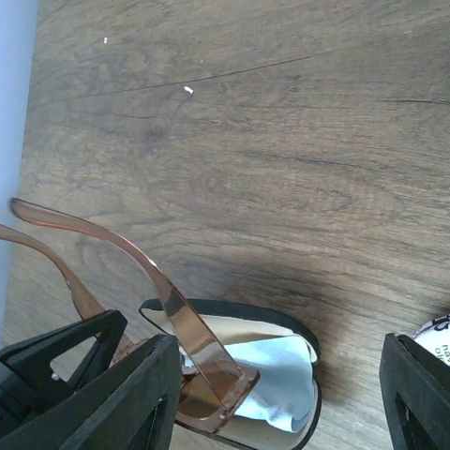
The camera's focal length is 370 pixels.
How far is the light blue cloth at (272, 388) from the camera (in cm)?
26.3
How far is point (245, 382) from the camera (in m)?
0.20
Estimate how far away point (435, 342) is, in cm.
18.2
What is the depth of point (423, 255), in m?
0.22
